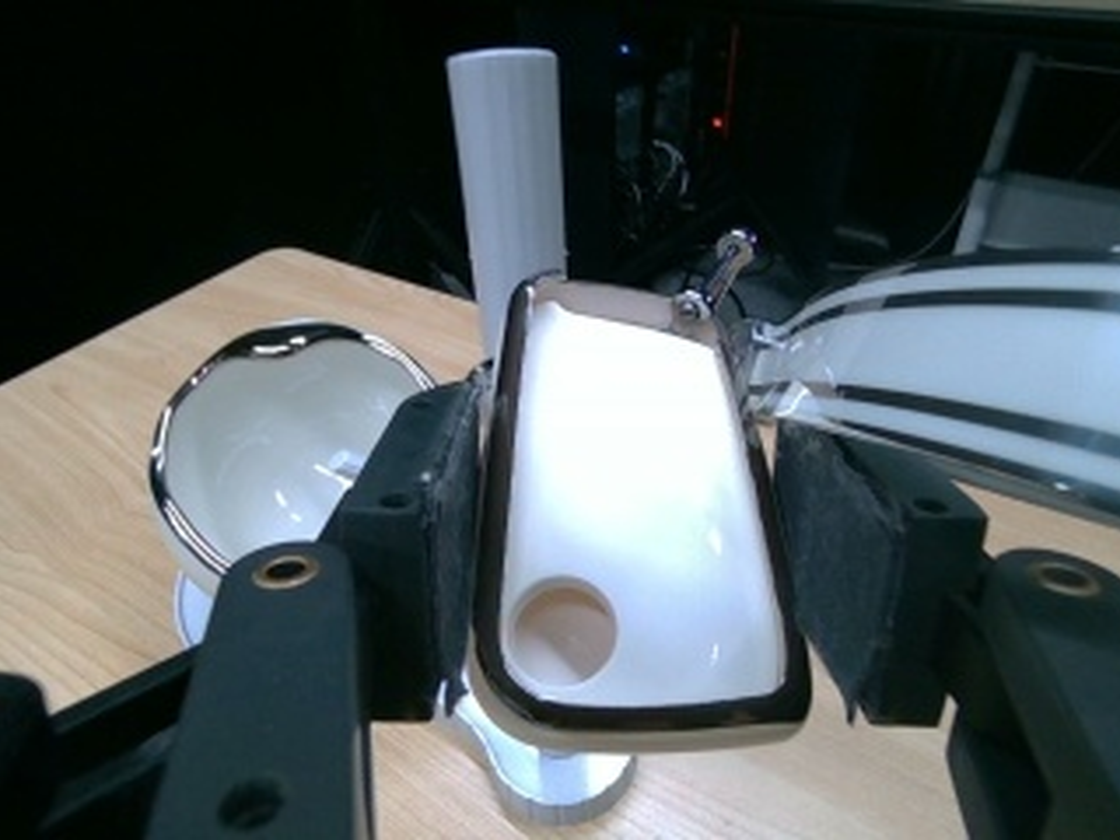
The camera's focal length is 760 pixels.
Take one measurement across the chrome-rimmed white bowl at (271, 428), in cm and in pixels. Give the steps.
Actual size ≈ 11.4 cm
Edges: (176, 553), (350, 329)
Size in the image = sqrt((350 - 176)^2 + (553 - 329)^2) = 284 px
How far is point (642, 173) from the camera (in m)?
1.805
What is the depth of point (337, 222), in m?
1.427
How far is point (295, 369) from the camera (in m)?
0.335
